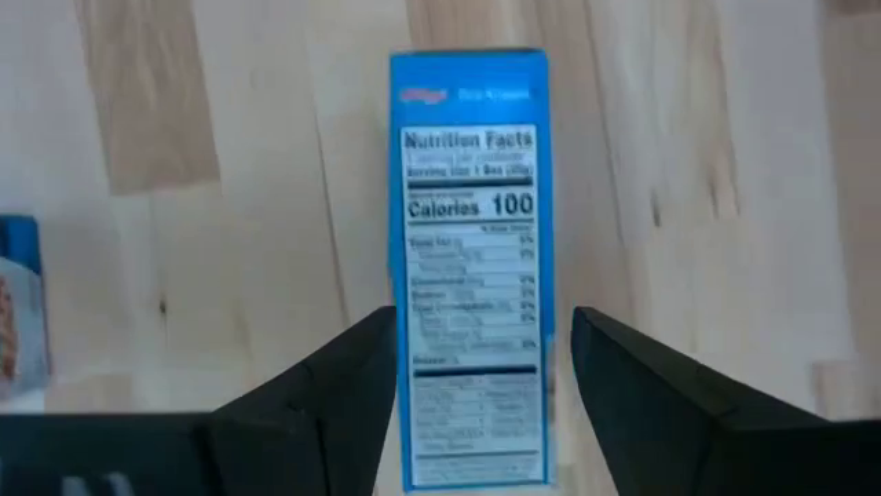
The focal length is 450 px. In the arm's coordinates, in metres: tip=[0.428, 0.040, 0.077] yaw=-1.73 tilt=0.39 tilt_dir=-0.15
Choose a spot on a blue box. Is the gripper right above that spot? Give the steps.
Blue box: at (468, 262)
Going straight down, the gripper lands at: (483, 318)
Gap right in the image ≈ -0.005 m
Gap up in the image ≈ 0.015 m
Image right, in the arm's axes = (cos(yaw), sin(yaw)) = (cos(-1.73), sin(-1.73)) = (-0.159, -0.987)
Image up, in the arm's axes = (-sin(yaw), cos(yaw)) = (0.987, -0.159)
Move = gap right × image right + gap up × image up = -0.005 × (-0.159, -0.987) + 0.015 × (0.987, -0.159) = (0.016, 0.003) m
Goal = tip + move = (0.428, 0.040) + (0.016, 0.003) = (0.444, 0.043) m
Distance to move = √(0.016² + 0.003²) = 0.016 m
Lined up (within 0.02 m)? 0.016 < 0.02, so yes
